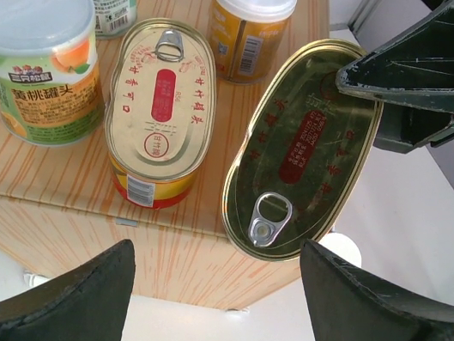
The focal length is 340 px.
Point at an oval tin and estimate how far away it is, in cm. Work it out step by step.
Pixel: (296, 169)
Edge pixels: (256, 258), (351, 43)
Apparent size = √((351 - 256)² + (258 - 43)²) = 235 px
Actual size ≈ 14.8 cm
Depth = focal length · actual size / apparent size = 340 · 14.8 / 235 = 21.4 cm
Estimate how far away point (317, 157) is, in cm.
19.9
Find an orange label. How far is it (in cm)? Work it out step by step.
Pixel: (245, 46)
Edge pixels: (208, 36), (274, 54)
Apparent size = √((274 - 208)² + (54 - 36)²) = 68 px
Actual size ≈ 5.8 cm
Depth = focal length · actual size / apparent size = 340 · 5.8 / 68 = 29.0 cm
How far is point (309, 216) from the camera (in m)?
0.19
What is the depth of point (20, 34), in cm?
17.1
